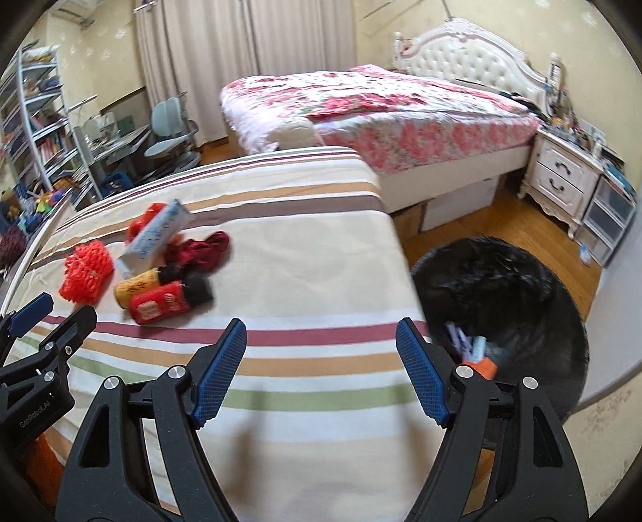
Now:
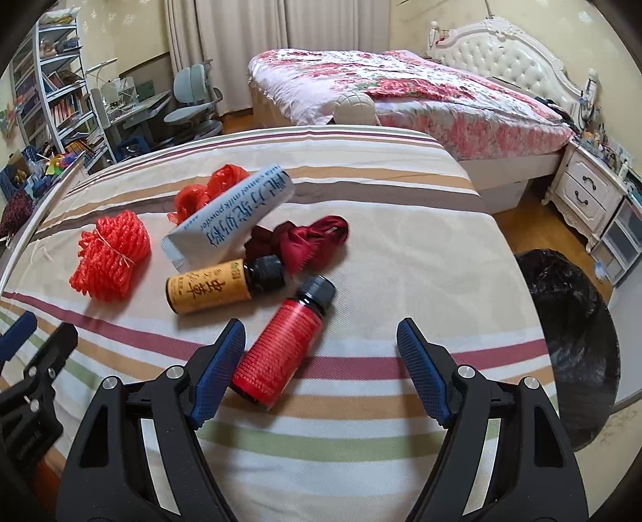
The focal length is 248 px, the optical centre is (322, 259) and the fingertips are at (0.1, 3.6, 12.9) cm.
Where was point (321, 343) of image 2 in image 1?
[189, 320]
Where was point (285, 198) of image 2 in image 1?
[182, 223]
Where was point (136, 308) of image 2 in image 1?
[102, 307]
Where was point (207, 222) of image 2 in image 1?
[138, 244]
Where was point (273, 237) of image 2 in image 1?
[176, 250]
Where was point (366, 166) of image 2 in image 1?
[274, 186]
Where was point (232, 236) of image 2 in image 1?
[152, 251]
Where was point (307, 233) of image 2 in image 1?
[199, 245]
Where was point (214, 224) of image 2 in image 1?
[141, 245]
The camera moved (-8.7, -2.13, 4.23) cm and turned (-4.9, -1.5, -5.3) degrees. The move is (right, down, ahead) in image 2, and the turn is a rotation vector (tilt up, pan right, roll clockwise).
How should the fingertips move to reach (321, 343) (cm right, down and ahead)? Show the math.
In image 1: (189, 320)
Lens distortion: too large to triangulate
Depth by eye ≈ 12.2 cm
Right of the camera ≈ 0.0 cm
Down from the camera ≈ 4.3 cm
Offset = (right, down, depth) − fingertips = (0.0, 4.3, 12.2) − (0.1, 3.6, 12.9) = (-0.1, 0.7, -0.7) cm
Would closing now pinch that exact spot? yes
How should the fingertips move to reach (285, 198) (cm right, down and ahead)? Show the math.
In image 1: (182, 223)
Lens distortion: too large to triangulate
Depth by eye ≈ 14.0 cm
Right of the camera ≈ -2.1 cm
Down from the camera ≈ -3.6 cm
Offset = (right, down, depth) − fingertips = (-2.1, -3.6, 14.0) − (0.1, 3.6, 12.9) = (-2.2, -7.2, 1.1) cm
Would closing now pinch that exact spot? no
